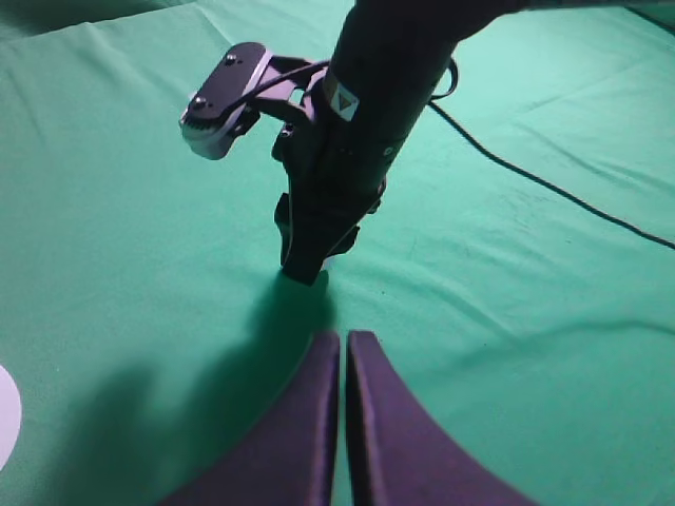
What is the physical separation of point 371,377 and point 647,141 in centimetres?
57.1

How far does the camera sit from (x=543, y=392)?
1.195 ft

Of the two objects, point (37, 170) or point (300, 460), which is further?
point (37, 170)

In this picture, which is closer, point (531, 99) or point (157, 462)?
point (157, 462)

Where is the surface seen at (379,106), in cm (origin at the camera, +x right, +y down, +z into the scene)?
(2.0, -6.1, 24.8)

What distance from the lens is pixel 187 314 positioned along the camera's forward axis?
378 millimetres

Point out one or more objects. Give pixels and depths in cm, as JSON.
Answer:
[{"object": "cloth", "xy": [506, 253], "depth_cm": 43.9}, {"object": "plate", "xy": [5, 416], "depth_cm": 32.0}]

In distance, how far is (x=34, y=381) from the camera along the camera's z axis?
13.34 inches

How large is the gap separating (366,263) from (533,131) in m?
0.26

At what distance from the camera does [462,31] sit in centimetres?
21.6

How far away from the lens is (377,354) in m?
0.10

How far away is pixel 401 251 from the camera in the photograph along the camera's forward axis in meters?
0.43

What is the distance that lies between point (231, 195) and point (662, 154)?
1.444 feet

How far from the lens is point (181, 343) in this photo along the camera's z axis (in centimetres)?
36.4

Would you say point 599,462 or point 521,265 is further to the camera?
point 521,265

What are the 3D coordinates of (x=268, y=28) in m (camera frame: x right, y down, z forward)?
(-0.084, -0.249, 0.630)

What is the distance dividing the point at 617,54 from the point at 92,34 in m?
0.63

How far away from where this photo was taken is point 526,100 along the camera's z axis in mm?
580
